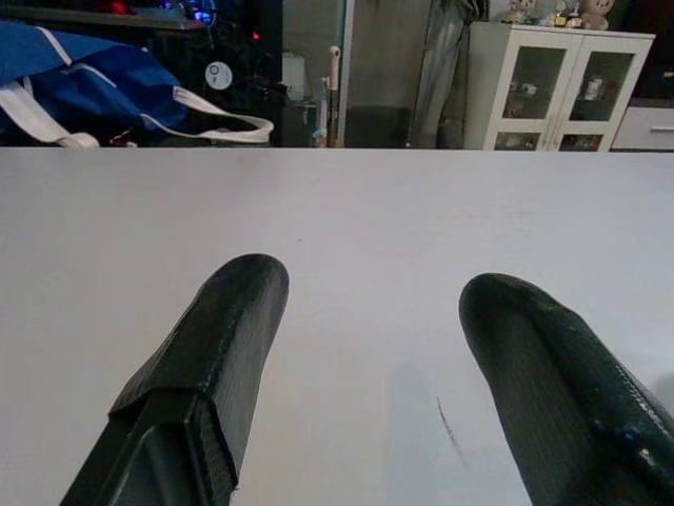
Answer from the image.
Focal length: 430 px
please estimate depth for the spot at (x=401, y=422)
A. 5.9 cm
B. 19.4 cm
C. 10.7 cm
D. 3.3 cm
B. 19.4 cm
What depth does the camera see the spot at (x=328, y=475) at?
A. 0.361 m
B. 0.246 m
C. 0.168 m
C. 0.168 m
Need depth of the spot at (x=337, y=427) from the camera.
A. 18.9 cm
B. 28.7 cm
A. 18.9 cm
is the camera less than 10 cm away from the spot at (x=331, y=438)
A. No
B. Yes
A. No
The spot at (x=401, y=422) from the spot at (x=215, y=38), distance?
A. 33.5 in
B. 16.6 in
A. 33.5 in
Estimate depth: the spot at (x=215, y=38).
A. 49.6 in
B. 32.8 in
B. 32.8 in
